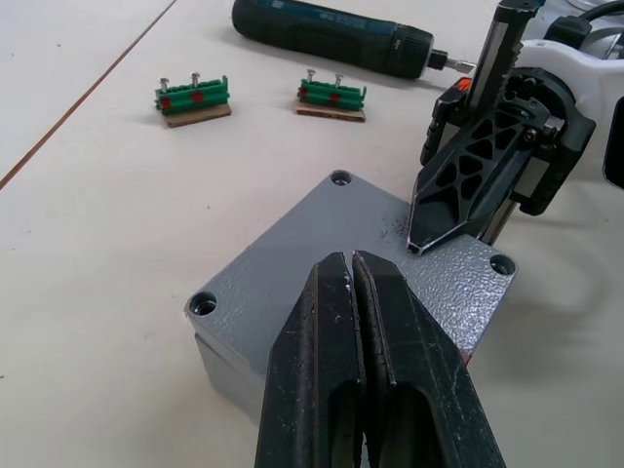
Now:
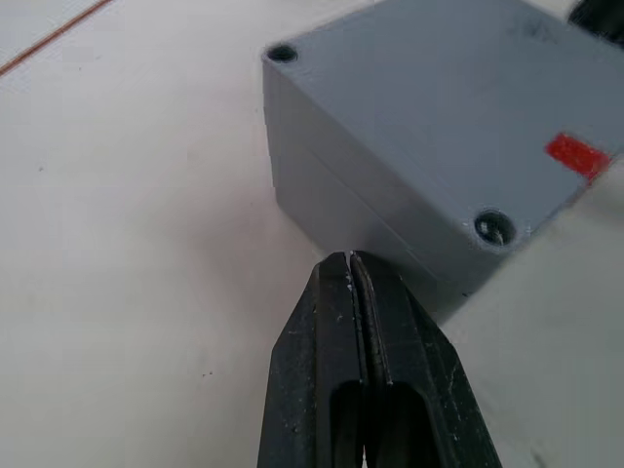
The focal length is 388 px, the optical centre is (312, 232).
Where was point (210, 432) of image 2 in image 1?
out of view
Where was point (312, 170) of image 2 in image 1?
hidden
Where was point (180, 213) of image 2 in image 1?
[157, 417]
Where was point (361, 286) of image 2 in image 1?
on the gripper
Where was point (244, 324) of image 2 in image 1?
out of view
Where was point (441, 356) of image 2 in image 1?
on the gripper
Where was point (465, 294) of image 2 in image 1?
on the gripper
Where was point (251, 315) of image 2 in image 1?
out of view
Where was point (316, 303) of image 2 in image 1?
on the gripper
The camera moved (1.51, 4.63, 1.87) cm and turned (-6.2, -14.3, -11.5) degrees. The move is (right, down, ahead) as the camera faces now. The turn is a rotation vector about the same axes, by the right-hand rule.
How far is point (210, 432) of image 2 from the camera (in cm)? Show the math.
Match in image 1: out of view, so can't triangulate
Depth ≈ 9.4 cm
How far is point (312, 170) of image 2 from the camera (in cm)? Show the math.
Match in image 1: hidden, so can't triangulate
Depth ≈ 9.6 cm
